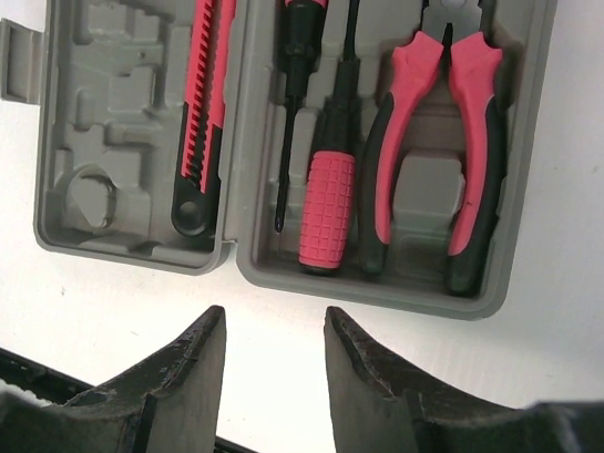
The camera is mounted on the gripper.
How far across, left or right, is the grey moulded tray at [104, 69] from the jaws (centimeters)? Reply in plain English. It's 9.7 cm to the left.
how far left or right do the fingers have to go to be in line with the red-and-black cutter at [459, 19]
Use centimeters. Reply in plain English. Maybe 7.8 cm to the right.
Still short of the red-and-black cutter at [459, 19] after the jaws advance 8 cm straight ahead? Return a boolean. True
